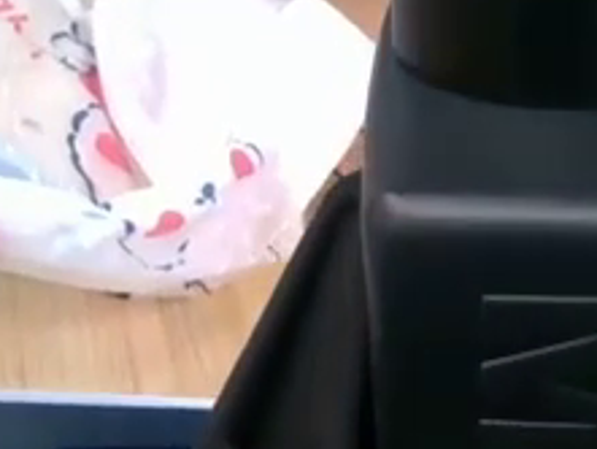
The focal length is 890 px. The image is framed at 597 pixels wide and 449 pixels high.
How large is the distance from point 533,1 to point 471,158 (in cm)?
1.4

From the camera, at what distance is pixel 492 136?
2.97 inches

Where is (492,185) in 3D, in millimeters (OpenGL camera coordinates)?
(16, 3, -71)

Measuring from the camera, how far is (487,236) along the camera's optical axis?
69 millimetres

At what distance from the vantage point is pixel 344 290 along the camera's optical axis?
0.330ft

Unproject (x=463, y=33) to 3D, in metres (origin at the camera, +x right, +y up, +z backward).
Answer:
(0.015, 0.017, -0.077)

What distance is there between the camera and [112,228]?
9.33 inches

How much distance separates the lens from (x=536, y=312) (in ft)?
0.24

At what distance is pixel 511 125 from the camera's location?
76 millimetres

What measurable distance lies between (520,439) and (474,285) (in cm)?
1.8

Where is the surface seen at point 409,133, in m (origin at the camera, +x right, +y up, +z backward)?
(0.010, 0.008, -0.077)

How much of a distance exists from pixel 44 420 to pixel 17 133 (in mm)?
170

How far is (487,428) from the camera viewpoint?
0.08m

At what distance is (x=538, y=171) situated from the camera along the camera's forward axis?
0.07 meters

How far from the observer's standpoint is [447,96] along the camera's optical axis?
0.08m
